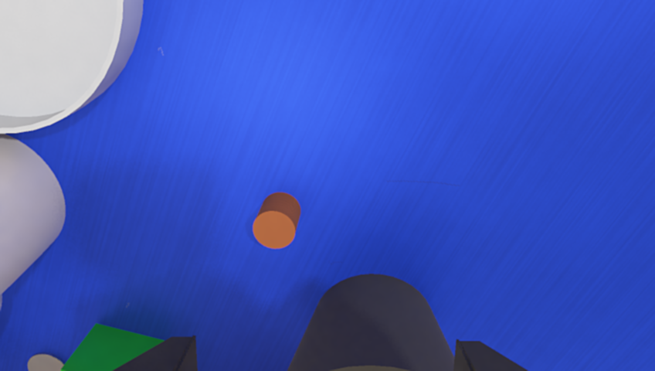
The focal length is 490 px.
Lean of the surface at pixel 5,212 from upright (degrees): 2°
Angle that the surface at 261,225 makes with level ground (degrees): 0°
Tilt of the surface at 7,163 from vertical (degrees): 3°
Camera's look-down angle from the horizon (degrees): 66°
